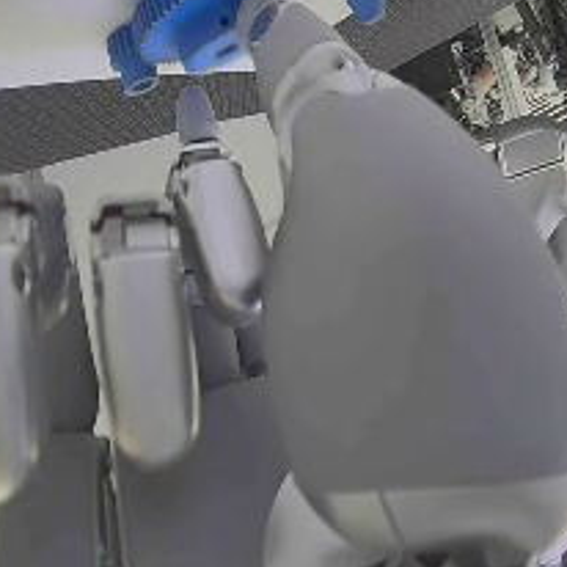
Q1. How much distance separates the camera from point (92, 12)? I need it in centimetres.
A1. ~11 centimetres.

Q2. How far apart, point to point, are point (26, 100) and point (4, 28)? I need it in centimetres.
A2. ~8 centimetres.

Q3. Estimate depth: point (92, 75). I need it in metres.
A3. ~0.16 metres.

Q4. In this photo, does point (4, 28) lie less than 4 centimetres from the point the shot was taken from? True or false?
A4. False.

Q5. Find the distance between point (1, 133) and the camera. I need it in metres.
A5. ~0.17 metres.

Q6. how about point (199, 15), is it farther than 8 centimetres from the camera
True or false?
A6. True.

